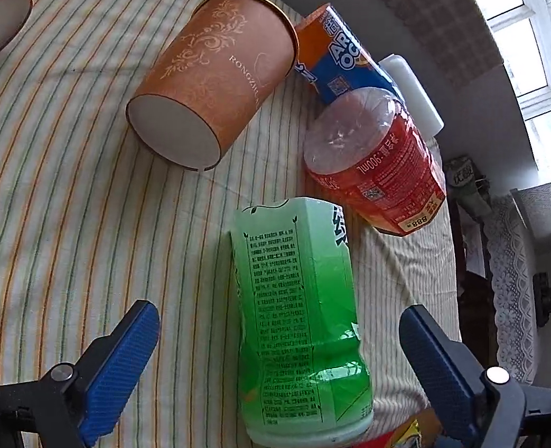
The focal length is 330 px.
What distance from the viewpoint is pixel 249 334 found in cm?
14.1

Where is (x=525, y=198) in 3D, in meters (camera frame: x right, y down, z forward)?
(0.876, -0.085, 0.893)

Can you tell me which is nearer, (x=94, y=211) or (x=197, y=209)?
(x=94, y=211)

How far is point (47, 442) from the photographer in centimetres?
4.3

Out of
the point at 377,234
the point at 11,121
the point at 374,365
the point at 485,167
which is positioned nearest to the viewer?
the point at 11,121

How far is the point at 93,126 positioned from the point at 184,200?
0.205 ft

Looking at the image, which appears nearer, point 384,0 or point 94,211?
point 94,211

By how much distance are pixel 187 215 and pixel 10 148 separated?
0.098 metres

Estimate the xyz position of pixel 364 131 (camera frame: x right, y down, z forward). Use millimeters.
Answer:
(57, -59, 197)

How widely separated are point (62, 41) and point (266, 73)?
0.386 feet

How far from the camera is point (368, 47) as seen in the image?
18.12 inches

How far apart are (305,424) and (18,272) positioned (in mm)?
134

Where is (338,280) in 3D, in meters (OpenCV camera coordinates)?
(0.029, 0.026, 0.146)

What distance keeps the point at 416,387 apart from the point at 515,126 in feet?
2.260

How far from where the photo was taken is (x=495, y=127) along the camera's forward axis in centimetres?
63.2

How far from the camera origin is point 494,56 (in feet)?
1.409

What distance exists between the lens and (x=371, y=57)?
0.801 ft

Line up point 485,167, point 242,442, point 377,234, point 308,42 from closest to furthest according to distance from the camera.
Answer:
point 242,442 → point 308,42 → point 377,234 → point 485,167

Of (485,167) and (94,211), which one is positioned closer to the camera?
(94,211)

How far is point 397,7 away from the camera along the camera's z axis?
37.9cm

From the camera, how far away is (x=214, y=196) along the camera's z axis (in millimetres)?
181

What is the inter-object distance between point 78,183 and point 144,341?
0.081 metres

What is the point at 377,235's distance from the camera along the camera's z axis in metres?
0.287
